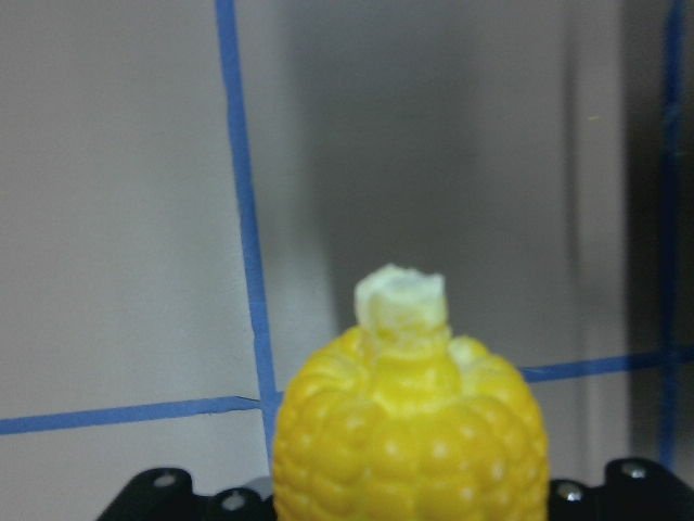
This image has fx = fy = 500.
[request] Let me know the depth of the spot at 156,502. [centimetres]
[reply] 10.7cm
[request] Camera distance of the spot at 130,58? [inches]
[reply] 10.6in
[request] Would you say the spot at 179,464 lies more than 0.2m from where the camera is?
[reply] yes
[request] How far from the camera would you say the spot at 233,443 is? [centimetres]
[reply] 30.2cm
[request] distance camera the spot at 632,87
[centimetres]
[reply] 28.2cm
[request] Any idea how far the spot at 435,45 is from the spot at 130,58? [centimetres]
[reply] 16.5cm
